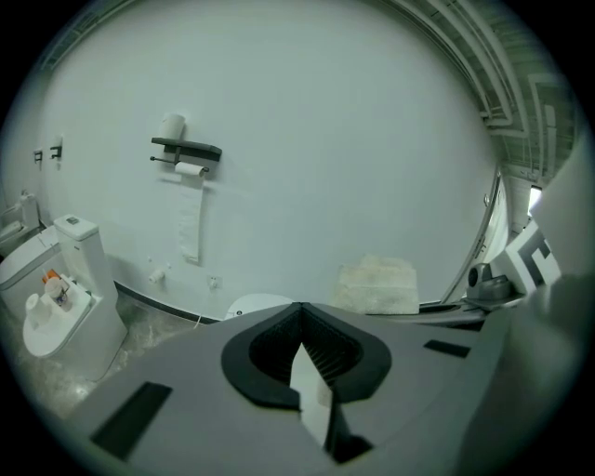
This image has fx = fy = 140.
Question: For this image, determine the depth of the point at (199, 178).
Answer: about 43.6 centimetres

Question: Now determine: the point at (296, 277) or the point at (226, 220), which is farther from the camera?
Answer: the point at (296, 277)

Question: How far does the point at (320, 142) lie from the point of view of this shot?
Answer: about 49.5 centimetres

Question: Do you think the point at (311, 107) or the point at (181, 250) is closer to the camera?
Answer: the point at (311, 107)

